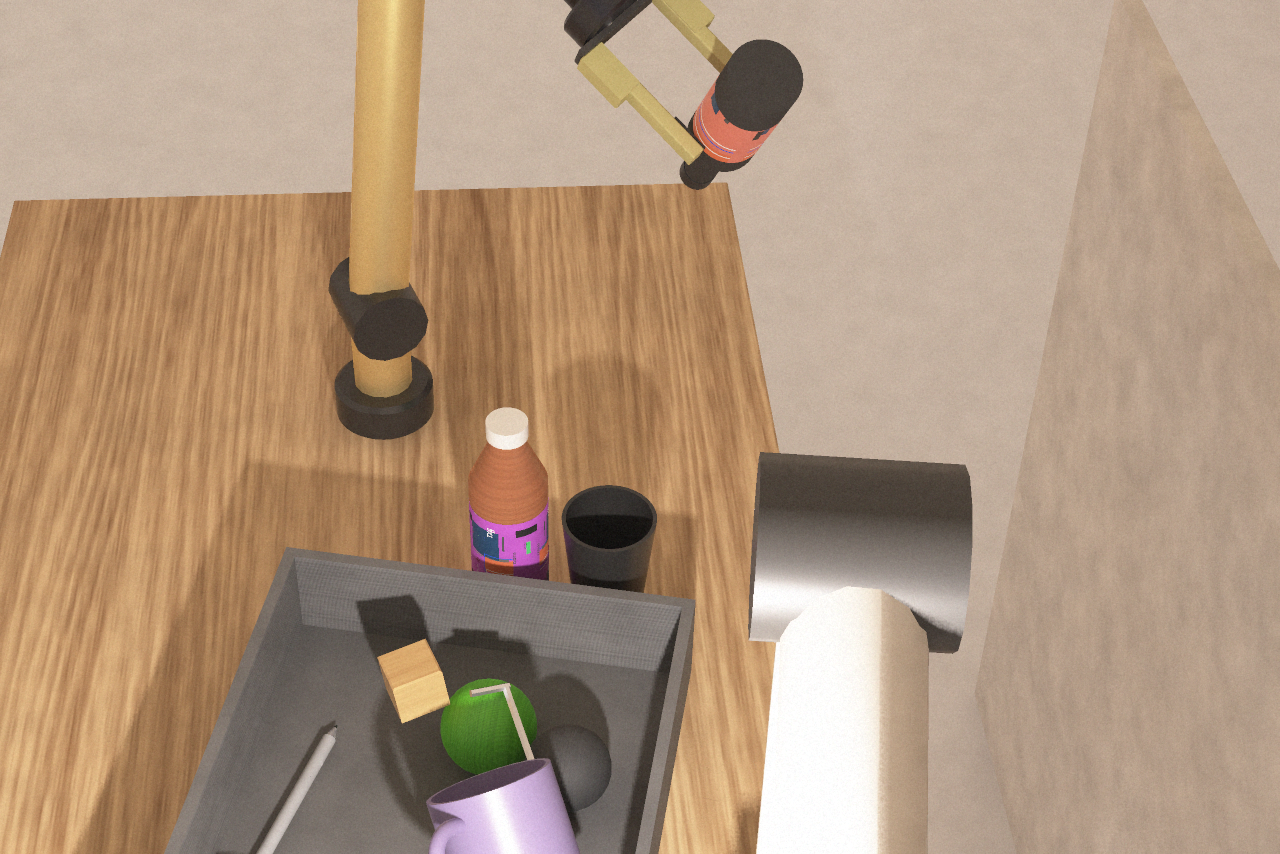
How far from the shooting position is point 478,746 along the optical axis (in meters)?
1.395

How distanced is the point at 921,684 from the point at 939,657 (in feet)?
5.585

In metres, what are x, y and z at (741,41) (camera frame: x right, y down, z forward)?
(0.180, -0.685, 3.666)

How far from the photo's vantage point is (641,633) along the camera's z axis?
1.488 metres

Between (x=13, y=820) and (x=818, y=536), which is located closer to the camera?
(x=818, y=536)

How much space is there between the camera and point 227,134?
3407mm

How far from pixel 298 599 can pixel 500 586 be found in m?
0.156

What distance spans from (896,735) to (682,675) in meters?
0.543

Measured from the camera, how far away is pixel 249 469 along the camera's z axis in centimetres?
166.7

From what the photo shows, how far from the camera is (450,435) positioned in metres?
1.704

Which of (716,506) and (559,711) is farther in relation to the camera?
(716,506)

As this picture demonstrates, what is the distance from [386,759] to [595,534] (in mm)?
229

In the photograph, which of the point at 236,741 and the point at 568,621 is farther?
the point at 568,621

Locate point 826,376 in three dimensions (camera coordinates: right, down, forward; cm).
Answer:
(27.0, -7.3, 298.4)

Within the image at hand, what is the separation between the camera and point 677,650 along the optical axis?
56.39 inches

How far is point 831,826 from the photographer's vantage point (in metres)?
0.869

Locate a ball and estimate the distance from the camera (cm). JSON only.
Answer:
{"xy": [485, 728], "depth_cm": 139.4}

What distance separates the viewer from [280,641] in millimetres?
1480
